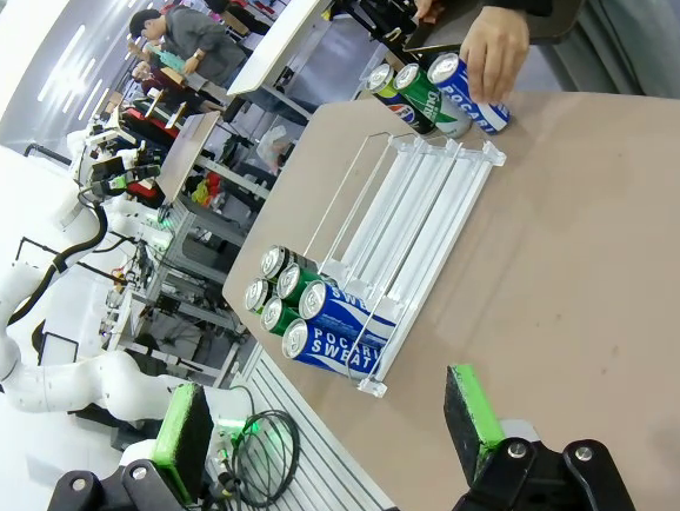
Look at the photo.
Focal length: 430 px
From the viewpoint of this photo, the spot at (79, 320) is 261.3 cm away.
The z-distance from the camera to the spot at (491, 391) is 44.3 cm.
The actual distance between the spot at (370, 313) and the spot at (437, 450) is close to 19.4 cm.
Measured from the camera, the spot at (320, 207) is 90.4 cm away.
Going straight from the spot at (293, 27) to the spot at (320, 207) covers 143.8 cm.
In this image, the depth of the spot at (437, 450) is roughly 46.3 cm.
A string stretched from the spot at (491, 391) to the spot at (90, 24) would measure 546.9 cm.
